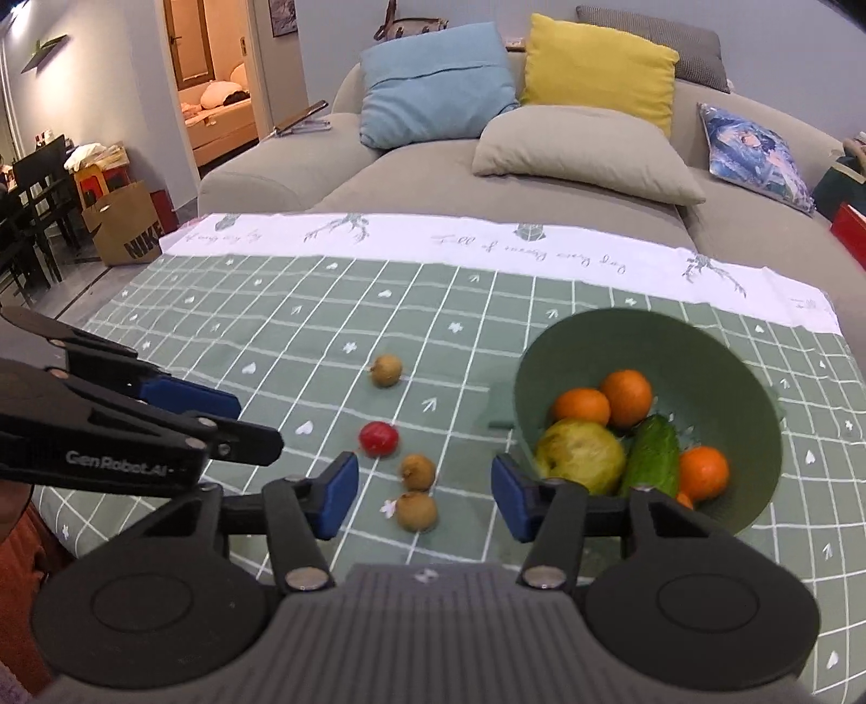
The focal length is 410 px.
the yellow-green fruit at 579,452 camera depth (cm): 23
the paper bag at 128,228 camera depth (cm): 145
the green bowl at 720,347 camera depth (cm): 25
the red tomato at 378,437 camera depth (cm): 30
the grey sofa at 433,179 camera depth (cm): 73
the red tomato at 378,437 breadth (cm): 3
